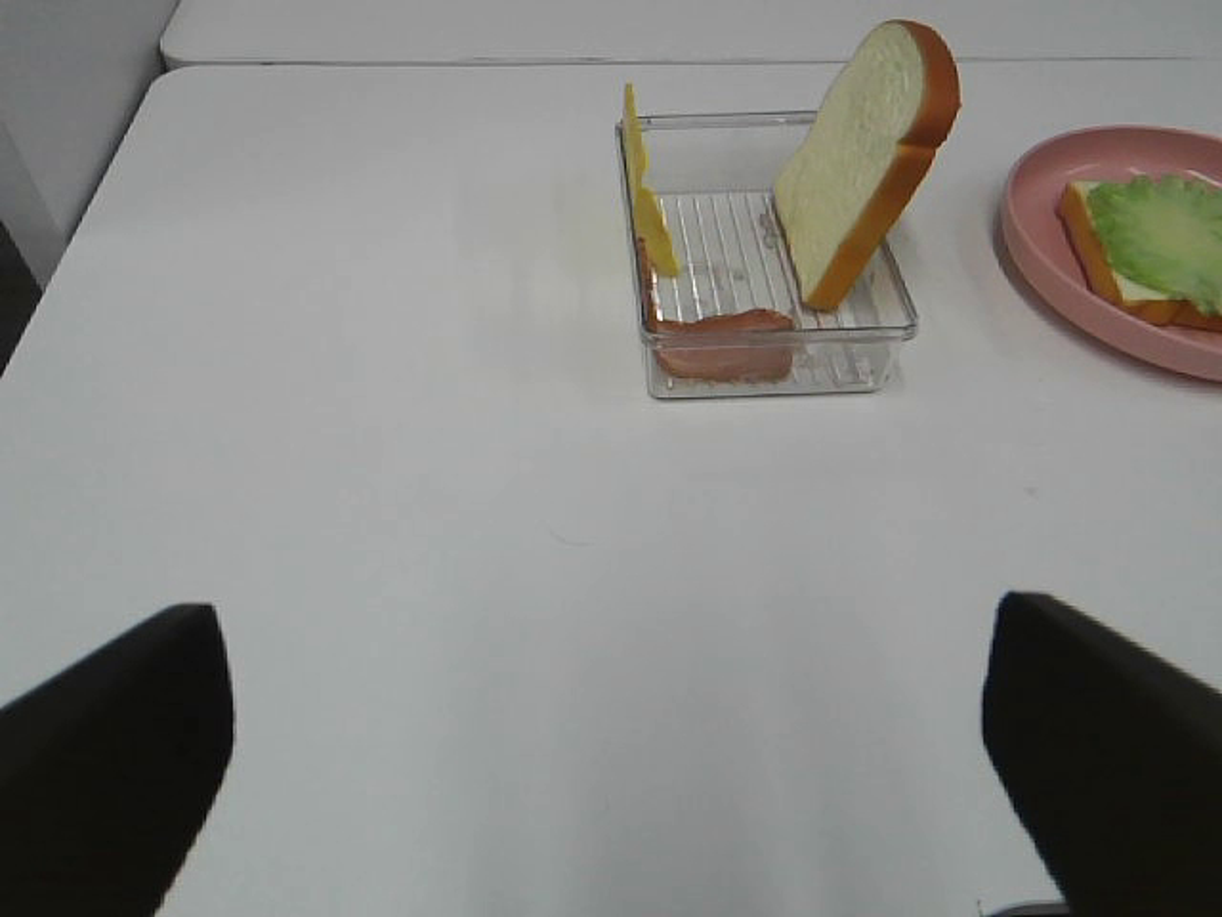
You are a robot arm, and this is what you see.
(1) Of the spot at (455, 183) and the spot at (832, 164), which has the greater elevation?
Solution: the spot at (832, 164)
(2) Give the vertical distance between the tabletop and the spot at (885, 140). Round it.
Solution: 10 centimeters
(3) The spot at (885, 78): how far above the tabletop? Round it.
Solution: 11 centimeters
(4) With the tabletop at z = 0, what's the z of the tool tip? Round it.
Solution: 24 centimeters
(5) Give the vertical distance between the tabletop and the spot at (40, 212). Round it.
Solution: 2 centimeters
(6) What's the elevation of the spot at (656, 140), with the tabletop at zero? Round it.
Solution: 3 centimeters
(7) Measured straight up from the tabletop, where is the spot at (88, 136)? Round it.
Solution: 2 centimeters
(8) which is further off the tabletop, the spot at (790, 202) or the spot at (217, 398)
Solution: the spot at (790, 202)
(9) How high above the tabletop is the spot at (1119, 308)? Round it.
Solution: 2 centimeters
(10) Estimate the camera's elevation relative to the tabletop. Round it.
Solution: 35 centimeters
